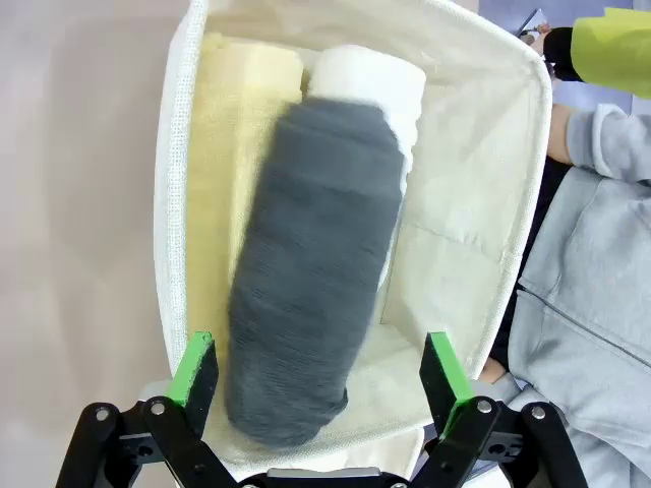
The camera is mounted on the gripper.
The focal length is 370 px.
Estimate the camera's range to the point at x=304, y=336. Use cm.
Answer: Estimated at 18.6 centimetres.
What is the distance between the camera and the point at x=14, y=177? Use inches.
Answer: That's 7.9 inches.
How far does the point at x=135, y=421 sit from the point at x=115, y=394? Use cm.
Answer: ~26.4 centimetres
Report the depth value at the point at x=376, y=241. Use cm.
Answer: About 18.2 centimetres from the camera.
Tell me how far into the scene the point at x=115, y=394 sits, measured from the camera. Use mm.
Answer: I'd say 289 millimetres.
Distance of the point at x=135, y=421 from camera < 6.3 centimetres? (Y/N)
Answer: N
